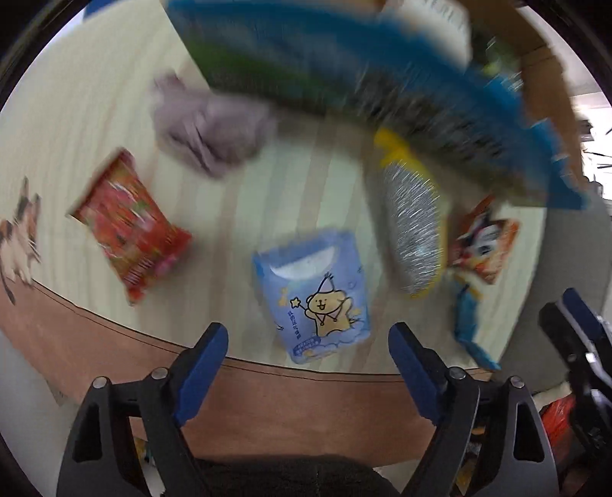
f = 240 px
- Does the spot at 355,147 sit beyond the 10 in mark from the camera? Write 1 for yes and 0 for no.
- 0
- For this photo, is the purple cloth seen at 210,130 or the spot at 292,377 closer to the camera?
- the purple cloth seen at 210,130
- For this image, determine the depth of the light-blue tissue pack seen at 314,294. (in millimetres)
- roughly 177 mm
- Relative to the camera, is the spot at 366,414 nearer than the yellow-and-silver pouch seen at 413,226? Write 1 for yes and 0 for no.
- 0
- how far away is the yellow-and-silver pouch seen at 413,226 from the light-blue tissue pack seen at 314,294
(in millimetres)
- roughly 98 mm
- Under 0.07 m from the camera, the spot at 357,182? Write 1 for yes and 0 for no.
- 0
